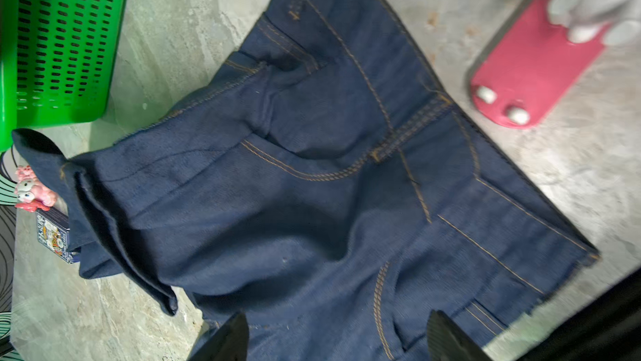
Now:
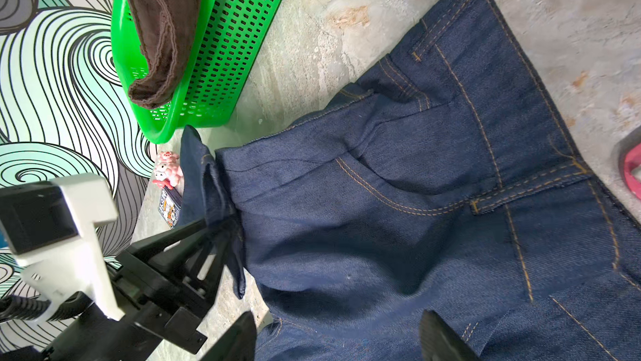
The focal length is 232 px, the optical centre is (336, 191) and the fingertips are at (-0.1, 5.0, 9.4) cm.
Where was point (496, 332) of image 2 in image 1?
[404, 260]
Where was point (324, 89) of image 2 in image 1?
[209, 57]
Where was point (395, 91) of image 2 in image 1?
[284, 58]
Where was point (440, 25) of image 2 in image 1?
out of view
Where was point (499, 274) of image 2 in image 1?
[404, 211]
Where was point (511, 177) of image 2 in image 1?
[398, 120]
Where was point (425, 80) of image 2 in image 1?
[309, 40]
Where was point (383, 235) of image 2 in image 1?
[306, 209]
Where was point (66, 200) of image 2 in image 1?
out of view
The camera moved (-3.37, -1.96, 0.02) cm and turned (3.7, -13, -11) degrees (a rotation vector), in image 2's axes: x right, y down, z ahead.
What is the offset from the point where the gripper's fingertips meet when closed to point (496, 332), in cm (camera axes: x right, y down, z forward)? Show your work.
In image 1: (404, 260)
Lens distortion: small
Corrected for the turn = (404, 260) rotated by (-3.7, 13, 11) degrees = (450, 303)
Parallax in x = 450 - 496 = -46 px
Pixels from centre = 450 - 336 = 114 px
Depth = (focal length × move right - pixels from centre × move ahead) / parallax = (232 × (-3.37) - 114 × 0.02) / (-46) = (-781.84 - 2.28) / (-46) = -784.12 / (-46) = 17.0 cm
Right of the camera ≈ 11.7 cm
Down from the camera ≈ 9.7 cm
From the fingertips = (right, down, depth) - fingertips = (11.7, 9.7, 17.0) - (-0.1, 5.0, 9.4) = (11.8, 4.7, 7.6) cm
Between the fingers? no
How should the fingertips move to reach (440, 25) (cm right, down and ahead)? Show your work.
In image 1: out of view, so can't triangulate
Depth ≈ 18.2 cm
Right of the camera ≈ 8.1 cm
Down from the camera ≈ -12.2 cm
From the fingertips = (right, down, depth) - fingertips = (8.1, -12.2, 18.2) - (-0.1, 5.0, 9.4) = (8.2, -17.2, 8.8) cm
Between the fingers? no
